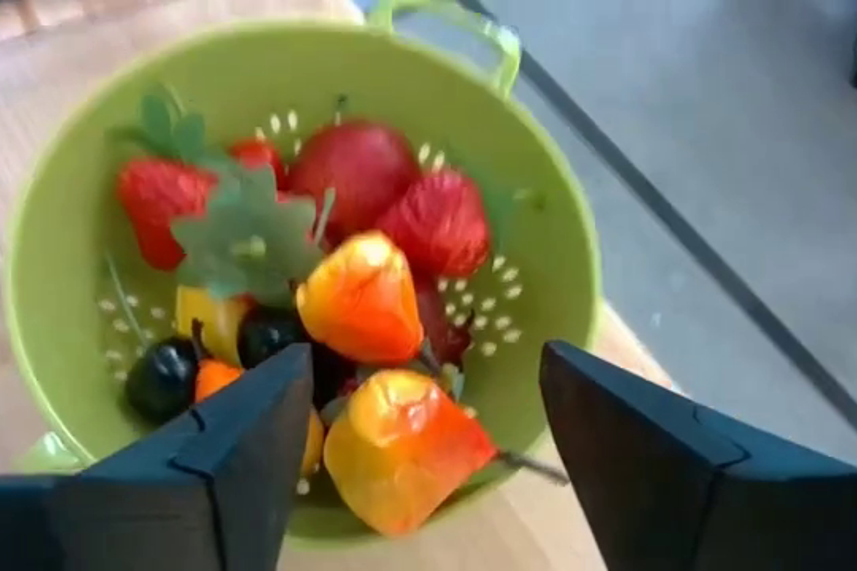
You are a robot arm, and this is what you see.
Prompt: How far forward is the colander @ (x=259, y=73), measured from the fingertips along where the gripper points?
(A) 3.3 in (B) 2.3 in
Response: (A)

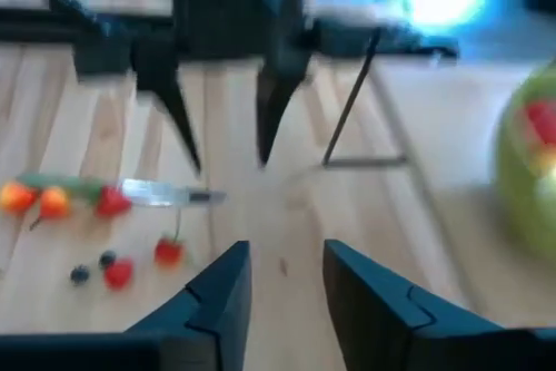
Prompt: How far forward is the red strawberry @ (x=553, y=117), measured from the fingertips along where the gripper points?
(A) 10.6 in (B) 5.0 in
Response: (B)

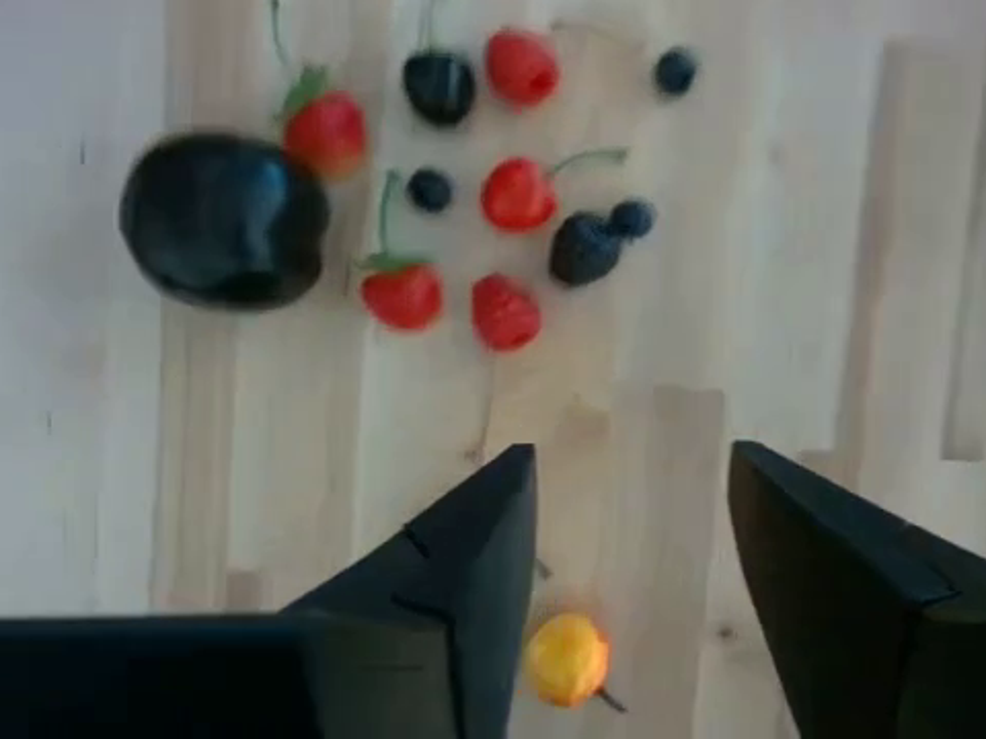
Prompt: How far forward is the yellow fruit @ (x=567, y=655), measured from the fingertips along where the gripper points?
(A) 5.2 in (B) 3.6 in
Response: (B)

